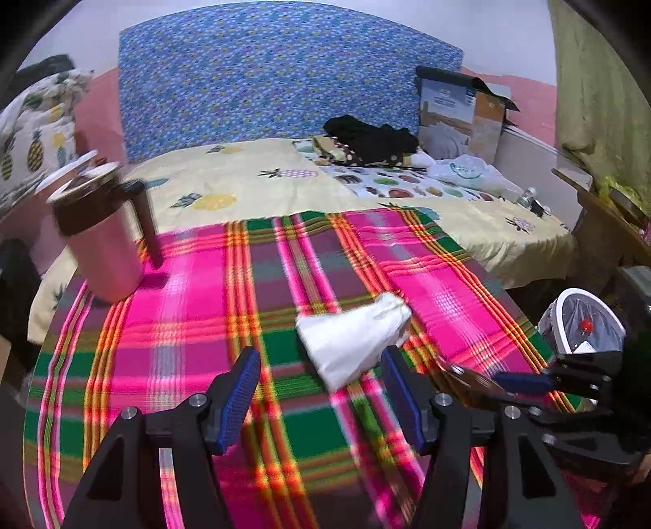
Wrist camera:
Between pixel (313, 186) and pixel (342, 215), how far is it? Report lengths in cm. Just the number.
37.4

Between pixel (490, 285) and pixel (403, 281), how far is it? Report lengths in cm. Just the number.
12.9

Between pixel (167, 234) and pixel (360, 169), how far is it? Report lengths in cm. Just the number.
77.2

